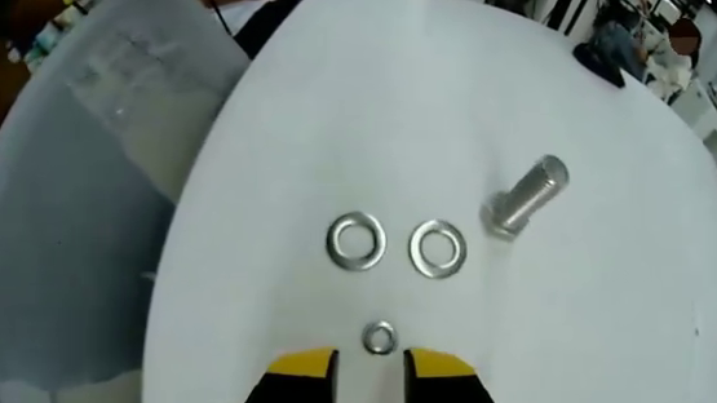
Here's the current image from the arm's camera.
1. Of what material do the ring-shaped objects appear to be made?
They appear to be made of metal.
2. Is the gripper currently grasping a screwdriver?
No, it is not.
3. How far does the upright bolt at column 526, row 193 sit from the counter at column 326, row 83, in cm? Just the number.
18.1
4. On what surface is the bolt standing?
The bolt is standing on a white surface.
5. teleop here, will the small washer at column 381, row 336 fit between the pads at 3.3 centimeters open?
Yes.
